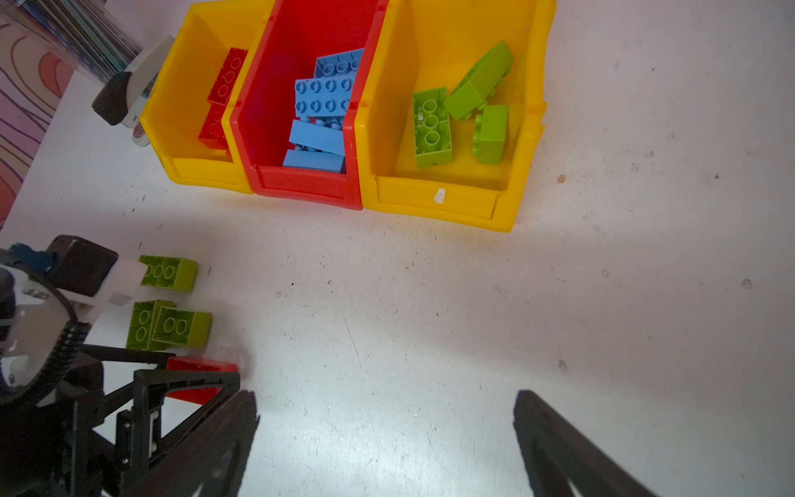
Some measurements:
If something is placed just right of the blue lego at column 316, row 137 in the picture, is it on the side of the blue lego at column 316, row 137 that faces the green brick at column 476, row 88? yes
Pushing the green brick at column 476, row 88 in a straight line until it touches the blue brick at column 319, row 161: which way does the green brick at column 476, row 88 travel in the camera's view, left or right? left
